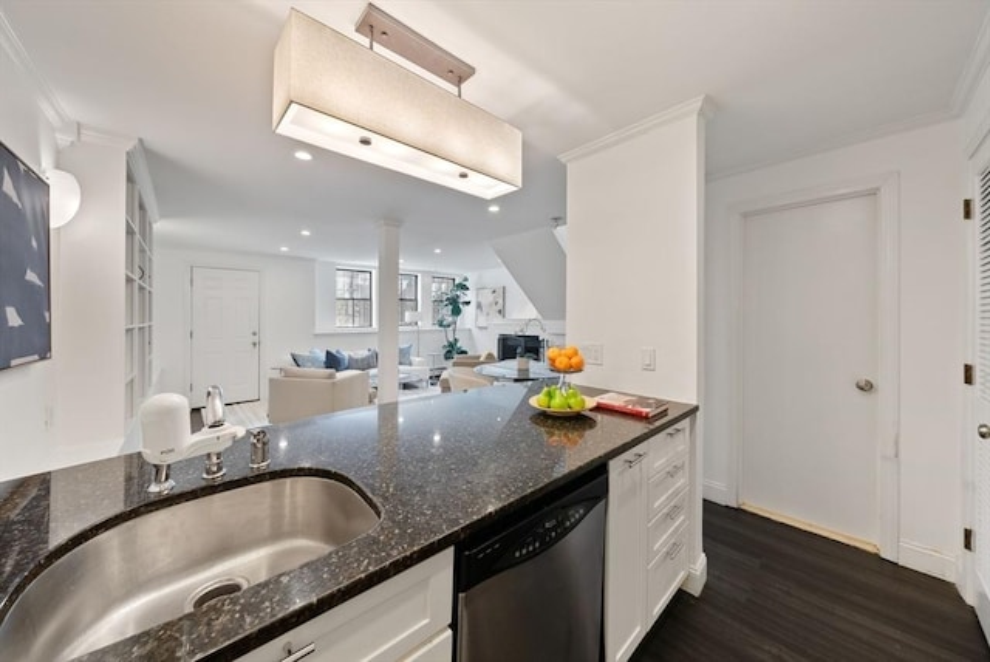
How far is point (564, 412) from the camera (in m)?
1.654
